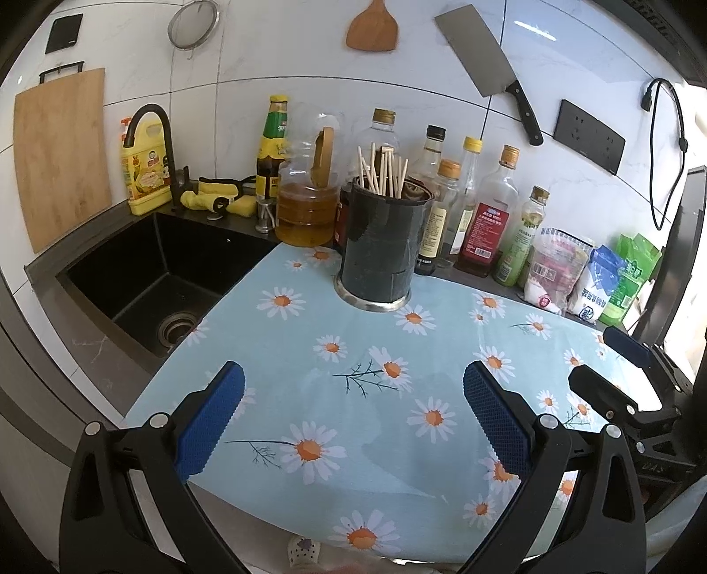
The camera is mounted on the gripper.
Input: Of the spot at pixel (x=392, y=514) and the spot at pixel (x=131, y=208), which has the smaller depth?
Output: spot at pixel (x=392, y=514)
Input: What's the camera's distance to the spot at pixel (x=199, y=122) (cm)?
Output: 53.0
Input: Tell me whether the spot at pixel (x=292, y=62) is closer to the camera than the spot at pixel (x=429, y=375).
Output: no
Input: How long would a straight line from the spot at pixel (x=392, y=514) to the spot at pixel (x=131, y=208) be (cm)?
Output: 79.8
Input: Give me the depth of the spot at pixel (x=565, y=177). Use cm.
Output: 37.9
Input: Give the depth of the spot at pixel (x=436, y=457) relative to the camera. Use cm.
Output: 22.1
